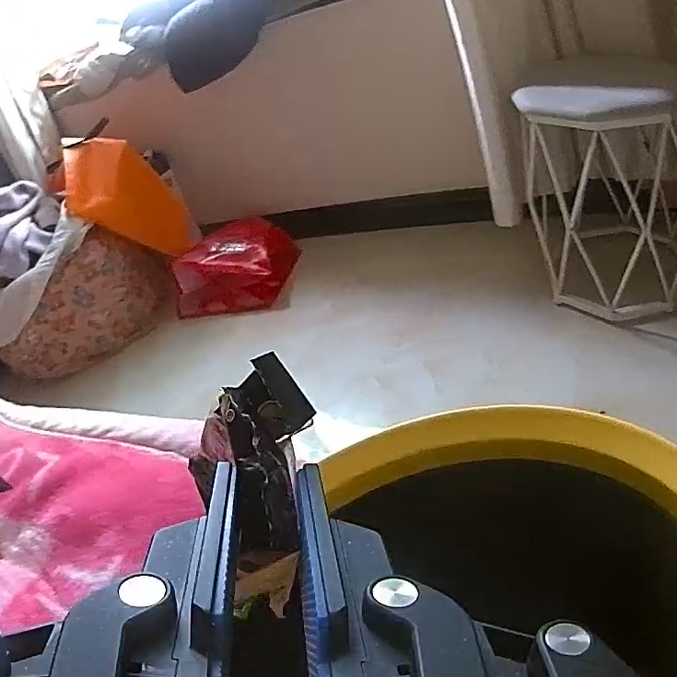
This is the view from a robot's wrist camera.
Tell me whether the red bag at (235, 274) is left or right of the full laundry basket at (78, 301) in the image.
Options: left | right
right
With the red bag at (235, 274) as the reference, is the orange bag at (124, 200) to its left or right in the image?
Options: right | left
left
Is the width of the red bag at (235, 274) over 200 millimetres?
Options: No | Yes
Yes
